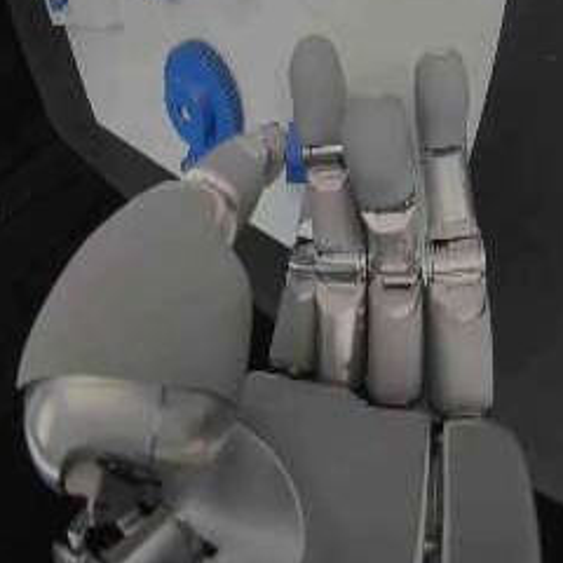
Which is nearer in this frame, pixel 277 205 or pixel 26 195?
pixel 277 205

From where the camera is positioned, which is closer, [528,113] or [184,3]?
[528,113]

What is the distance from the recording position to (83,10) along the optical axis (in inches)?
7.39

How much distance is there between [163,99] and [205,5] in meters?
0.092

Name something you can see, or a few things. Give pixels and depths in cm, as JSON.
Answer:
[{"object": "disc", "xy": [198, 87], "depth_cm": 15.8}]

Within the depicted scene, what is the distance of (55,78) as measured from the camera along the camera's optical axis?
0.383 meters

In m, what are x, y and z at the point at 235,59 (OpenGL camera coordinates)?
(-0.024, 0.094, -0.152)

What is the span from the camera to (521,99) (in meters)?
0.093

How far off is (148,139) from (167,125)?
0.046 m

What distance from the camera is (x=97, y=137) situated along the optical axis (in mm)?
381

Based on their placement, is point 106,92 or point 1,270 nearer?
point 106,92

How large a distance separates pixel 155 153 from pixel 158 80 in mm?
78

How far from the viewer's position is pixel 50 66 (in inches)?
14.44

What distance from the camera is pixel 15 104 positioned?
0.853 meters

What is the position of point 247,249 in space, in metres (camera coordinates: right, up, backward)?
(-0.031, 0.023, -0.292)

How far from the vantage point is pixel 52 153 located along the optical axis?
1060 millimetres

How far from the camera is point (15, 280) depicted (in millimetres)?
735

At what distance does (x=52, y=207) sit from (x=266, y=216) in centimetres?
101.7
